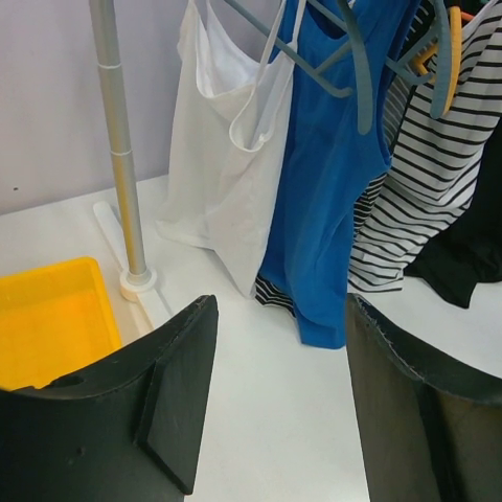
Operator: how far is the rack pole located at (103, 16) off the gripper centerline, left or right?
Robot: My estimate is 15.1 cm left.
Operator: If the gripper moves 50 cm in the direction it points, is it still short of the rack pole located at (103, 16), or not? Yes or no?
Robot: no
